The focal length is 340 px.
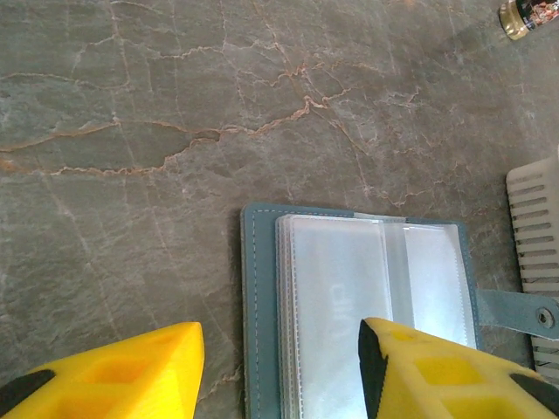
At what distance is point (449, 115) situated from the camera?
24.7 cm

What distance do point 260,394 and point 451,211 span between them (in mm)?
171

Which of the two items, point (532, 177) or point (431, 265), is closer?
point (431, 265)

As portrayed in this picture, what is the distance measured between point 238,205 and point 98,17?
7.9 cm

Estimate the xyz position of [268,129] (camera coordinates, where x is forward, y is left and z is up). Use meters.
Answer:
(0.147, 0.003, 0.034)

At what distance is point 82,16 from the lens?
111 millimetres

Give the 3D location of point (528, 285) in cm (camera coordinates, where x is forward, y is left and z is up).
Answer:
(25.4, -18.9, -5.6)

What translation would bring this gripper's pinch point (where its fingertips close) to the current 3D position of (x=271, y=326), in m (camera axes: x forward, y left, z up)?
(0.028, 0.003, -0.006)

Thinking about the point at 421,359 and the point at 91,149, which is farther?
the point at 91,149

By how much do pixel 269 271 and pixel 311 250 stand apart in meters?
0.02

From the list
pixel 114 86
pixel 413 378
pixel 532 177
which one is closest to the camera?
pixel 413 378

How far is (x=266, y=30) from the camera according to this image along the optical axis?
0.16 meters

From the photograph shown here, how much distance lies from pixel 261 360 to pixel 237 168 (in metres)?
0.07

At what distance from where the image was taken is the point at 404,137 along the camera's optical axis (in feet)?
0.68

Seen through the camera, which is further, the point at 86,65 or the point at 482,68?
the point at 482,68

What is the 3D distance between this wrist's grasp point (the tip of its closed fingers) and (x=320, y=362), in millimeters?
42

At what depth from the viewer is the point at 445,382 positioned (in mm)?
70

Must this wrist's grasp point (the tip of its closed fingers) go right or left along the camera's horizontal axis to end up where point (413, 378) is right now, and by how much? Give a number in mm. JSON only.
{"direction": "right", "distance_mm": 24}

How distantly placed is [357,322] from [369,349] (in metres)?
0.06

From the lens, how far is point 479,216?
0.24 meters

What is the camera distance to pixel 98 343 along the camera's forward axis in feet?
0.32

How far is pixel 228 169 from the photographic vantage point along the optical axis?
13.2 cm

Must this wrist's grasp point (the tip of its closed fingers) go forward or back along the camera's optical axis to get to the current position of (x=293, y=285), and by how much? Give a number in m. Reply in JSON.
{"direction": "forward", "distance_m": 0.031}

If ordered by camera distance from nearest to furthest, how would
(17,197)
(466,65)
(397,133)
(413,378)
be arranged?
(413,378) → (17,197) → (397,133) → (466,65)

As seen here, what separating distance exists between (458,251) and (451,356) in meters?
0.15

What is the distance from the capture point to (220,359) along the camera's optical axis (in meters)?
0.12

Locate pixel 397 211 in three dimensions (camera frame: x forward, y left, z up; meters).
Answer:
(0.189, -0.067, -0.001)
